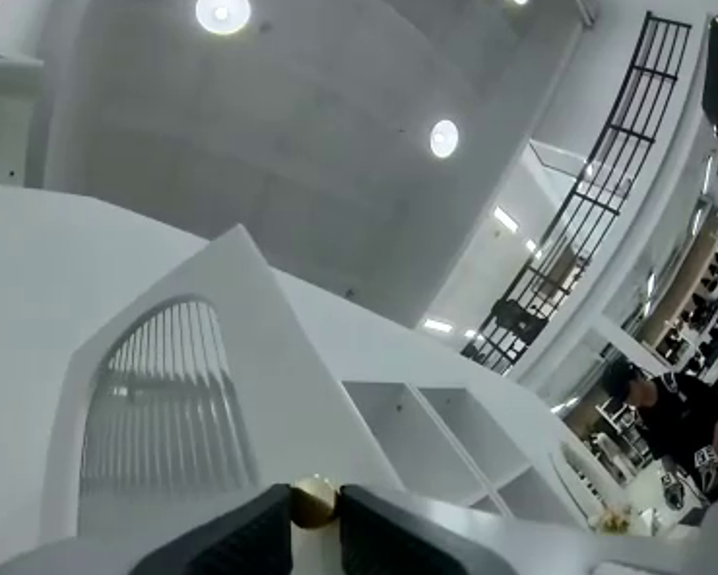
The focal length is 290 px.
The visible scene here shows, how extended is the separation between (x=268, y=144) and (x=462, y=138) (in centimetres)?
317.1

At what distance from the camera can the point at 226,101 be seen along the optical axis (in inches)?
137.23

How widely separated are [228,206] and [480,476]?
14.742 feet

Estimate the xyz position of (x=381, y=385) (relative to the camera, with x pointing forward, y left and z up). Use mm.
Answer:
(662, -56, -228)

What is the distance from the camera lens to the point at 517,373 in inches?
158.72

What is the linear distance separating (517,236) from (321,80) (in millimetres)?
4598

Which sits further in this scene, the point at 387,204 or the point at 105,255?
the point at 387,204

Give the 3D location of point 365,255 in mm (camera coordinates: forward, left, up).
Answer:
(5480, -128, 593)

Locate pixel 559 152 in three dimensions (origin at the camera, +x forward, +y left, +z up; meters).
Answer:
(4.627, -3.482, 2.434)

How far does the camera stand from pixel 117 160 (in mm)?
3076

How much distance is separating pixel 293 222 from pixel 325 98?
1.906 m

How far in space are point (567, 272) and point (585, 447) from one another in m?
3.070

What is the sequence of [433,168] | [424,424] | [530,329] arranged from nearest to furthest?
[424,424] → [530,329] → [433,168]

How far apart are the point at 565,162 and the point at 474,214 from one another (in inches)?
76.04

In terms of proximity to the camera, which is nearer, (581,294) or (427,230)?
(581,294)

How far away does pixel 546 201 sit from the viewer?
5.690 metres

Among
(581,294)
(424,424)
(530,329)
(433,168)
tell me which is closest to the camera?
(424,424)

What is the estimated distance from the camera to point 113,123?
9.295ft

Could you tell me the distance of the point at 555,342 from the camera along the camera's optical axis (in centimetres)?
385.2

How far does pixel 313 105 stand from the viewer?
398.6cm

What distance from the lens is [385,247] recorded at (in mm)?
5544

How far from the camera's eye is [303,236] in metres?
4.801
